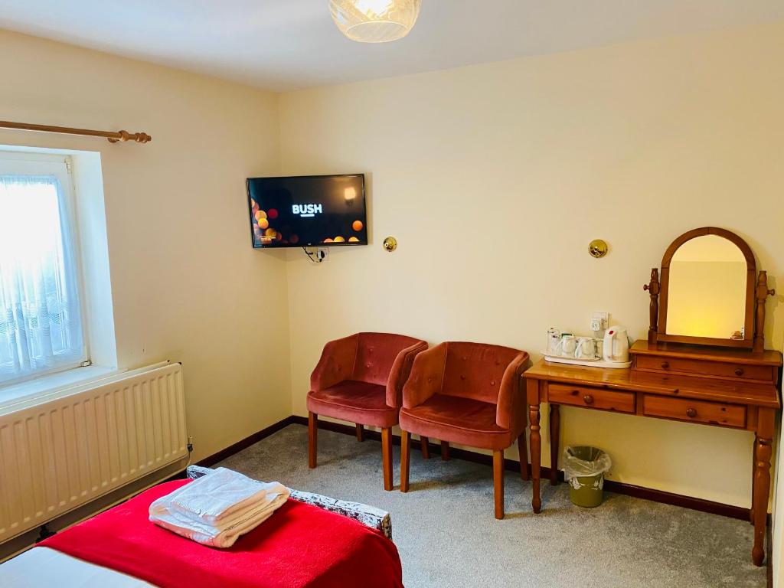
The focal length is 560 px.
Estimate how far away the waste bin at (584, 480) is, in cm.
300.0
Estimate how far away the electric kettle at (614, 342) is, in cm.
289.3
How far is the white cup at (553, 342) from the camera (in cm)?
309.4
